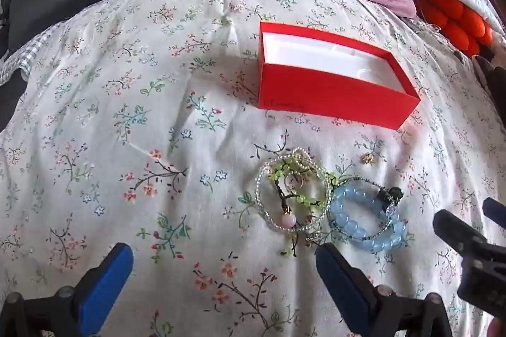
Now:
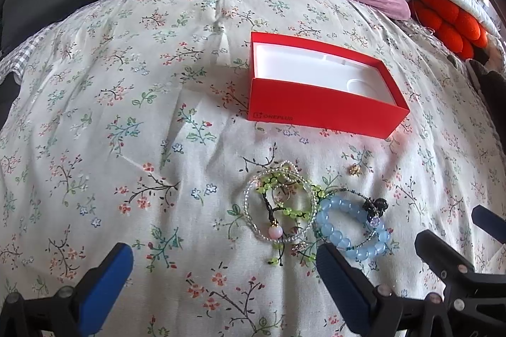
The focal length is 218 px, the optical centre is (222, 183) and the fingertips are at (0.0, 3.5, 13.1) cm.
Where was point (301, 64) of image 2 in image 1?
[311, 54]
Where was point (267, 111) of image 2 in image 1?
[278, 98]
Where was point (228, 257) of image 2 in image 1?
[239, 247]
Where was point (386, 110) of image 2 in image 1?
[397, 99]
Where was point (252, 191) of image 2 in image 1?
[263, 178]
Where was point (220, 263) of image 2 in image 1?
[230, 252]
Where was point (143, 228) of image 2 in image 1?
[149, 216]
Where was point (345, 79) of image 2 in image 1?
[355, 69]
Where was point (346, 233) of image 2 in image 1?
[362, 223]
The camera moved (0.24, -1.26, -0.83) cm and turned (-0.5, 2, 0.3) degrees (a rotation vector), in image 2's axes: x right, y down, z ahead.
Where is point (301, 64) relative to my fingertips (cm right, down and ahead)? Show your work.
Match in image 1: (311, 54)
Lens distortion: too large to triangulate
Estimated depth ≈ 20.4 cm
Right of the camera ≈ 8.8 cm
Down from the camera ≈ -13.2 cm
Offset = (right, down, depth) − fingertips = (8.8, -13.2, 20.4) − (0.0, 3.5, 13.1) = (8.8, -16.7, 7.3) cm
Would the fingertips close on that exact spot? no
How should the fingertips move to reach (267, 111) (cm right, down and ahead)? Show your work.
Match in image 1: (278, 98)
Lens distortion: too large to triangulate
Estimated depth ≈ 20.2 cm
Right of the camera ≈ 4.4 cm
Down from the camera ≈ -7.1 cm
Offset = (right, down, depth) − fingertips = (4.4, -7.1, 20.2) − (0.0, 3.5, 13.1) = (4.4, -10.6, 7.1) cm
Would the fingertips close on that exact spot? no
